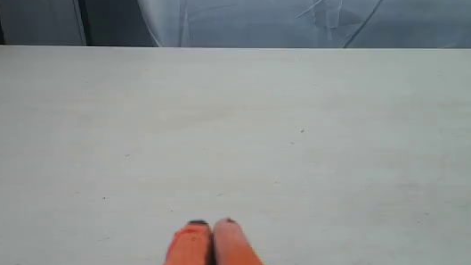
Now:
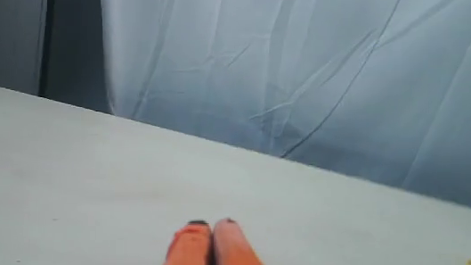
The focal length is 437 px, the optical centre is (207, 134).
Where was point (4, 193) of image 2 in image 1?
[73, 142]
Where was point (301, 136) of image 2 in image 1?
[360, 20]
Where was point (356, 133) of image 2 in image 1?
[422, 1]
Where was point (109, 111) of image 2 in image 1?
[154, 43]
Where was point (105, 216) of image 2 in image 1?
[170, 144]
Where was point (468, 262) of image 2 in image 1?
out of view
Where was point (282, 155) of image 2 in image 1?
[344, 45]
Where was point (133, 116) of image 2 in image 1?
[180, 42]
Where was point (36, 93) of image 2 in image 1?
[84, 45]
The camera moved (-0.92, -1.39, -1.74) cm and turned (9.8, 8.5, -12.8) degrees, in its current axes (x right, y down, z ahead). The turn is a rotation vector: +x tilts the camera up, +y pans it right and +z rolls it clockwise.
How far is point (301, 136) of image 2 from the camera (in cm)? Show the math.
Match in image 1: (360, 20)
Lens distortion: small
Corrected for the turn = (360, 20) rotated by (-9.8, -8.5, 12.8) degrees = (300, 127)
Parallax in y = 127 - 136 = -9 px, too small to triangulate
Depth by eye: about 79.5 cm
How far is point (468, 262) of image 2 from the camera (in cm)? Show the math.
Match in image 1: out of view, so can't triangulate
Depth by eye: about 54.5 cm
